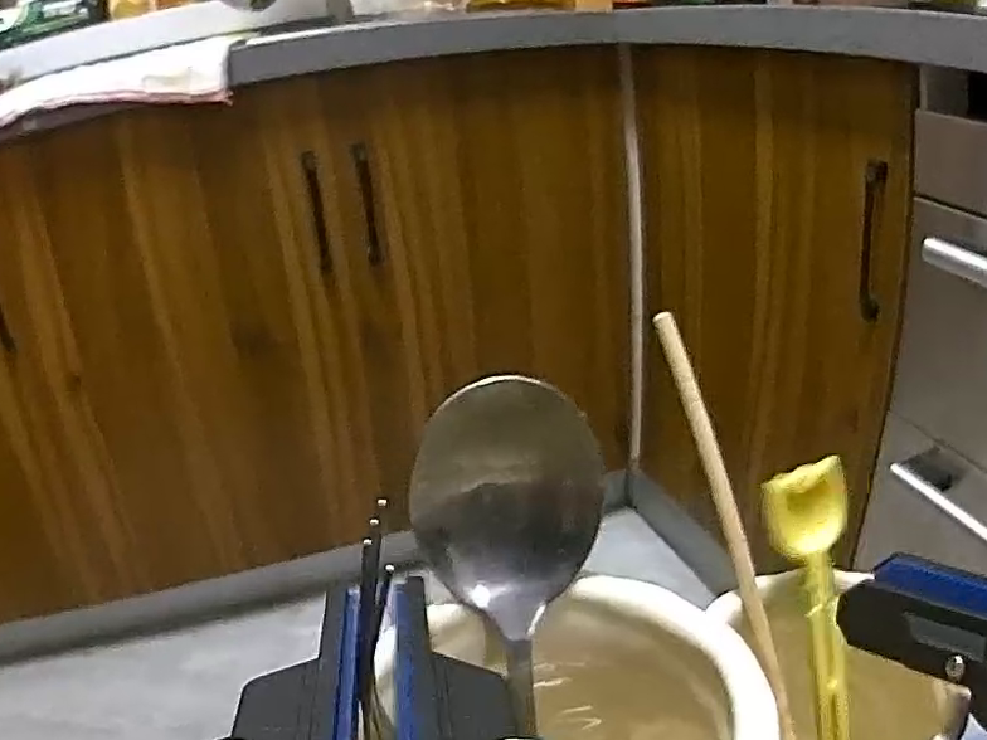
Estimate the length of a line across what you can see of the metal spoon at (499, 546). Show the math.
Actual size ≈ 3.7 cm
Endpoints: (410, 518), (580, 572)
Apparent size = √((580 − 410)² + (572 − 518)²) = 178 px
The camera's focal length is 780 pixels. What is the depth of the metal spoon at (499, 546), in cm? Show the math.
Distance = focal length × actual size ÷ apparent size = 780 × 3.7 ÷ 178 = 16.2 cm
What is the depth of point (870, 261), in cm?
60.4
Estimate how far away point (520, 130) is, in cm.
92.4
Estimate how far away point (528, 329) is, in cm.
104.8
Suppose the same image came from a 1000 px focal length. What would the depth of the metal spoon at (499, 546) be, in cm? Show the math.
Distance = focal length × actual size ÷ apparent size = 1000 × 3.7 ÷ 178 = 20.8 cm
